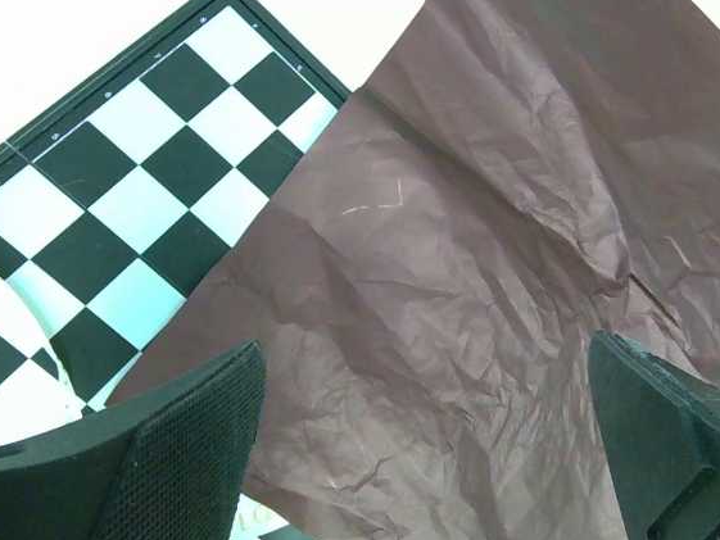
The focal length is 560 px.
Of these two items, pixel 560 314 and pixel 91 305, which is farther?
pixel 560 314

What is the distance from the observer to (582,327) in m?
0.366

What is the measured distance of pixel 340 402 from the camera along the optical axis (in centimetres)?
31.6

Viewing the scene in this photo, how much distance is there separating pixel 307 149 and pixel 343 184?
3.1 cm

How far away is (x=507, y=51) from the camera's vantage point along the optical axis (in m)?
0.393

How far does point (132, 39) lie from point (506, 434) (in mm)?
325

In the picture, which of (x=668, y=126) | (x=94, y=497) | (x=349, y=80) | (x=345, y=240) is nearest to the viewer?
(x=94, y=497)

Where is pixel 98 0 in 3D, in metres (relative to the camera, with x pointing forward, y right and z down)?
(0.351, -0.153, -0.160)

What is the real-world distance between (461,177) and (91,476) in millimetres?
315

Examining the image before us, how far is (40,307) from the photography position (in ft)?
0.993

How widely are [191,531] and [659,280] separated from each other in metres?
0.391

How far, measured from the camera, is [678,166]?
1.376ft

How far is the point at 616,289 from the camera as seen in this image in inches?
15.26

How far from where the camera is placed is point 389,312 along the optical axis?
13.08 inches

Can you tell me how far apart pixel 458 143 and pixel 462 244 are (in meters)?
0.084

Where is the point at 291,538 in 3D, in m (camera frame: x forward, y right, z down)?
(0.310, -0.037, 0.148)

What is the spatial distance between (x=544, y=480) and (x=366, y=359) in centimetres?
14.8

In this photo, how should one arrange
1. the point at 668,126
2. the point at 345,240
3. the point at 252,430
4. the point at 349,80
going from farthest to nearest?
the point at 668,126 > the point at 349,80 > the point at 345,240 > the point at 252,430

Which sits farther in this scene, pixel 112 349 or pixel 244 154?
pixel 244 154

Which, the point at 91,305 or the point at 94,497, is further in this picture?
the point at 91,305

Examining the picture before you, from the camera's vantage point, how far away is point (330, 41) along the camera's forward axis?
37.6cm

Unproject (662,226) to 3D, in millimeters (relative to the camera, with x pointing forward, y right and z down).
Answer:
(406, 236, -34)

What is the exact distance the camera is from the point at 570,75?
40.0cm
